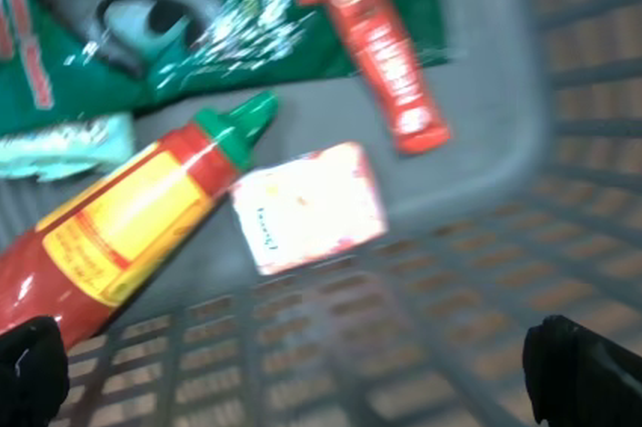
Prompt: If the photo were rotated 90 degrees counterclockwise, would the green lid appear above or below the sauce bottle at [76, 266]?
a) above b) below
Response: a)

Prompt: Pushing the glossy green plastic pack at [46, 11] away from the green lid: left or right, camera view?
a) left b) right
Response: a)

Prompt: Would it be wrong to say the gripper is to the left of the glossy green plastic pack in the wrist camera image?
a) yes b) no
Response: a)

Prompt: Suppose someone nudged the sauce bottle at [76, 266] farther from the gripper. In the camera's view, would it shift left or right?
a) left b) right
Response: a)

